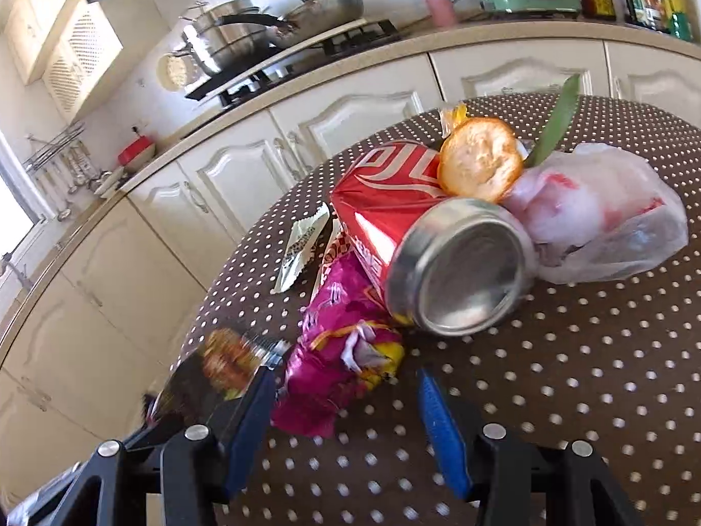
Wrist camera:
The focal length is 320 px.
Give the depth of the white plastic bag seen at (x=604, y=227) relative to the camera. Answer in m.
0.098 m.
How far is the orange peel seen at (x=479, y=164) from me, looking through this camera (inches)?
5.1 in.
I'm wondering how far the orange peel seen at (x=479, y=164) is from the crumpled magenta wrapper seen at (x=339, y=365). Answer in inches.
4.3 in.
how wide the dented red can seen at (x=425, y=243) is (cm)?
4.5 cm.
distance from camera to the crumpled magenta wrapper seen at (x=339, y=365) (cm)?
11.4 cm.
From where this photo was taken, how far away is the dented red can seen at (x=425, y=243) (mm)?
96 mm.
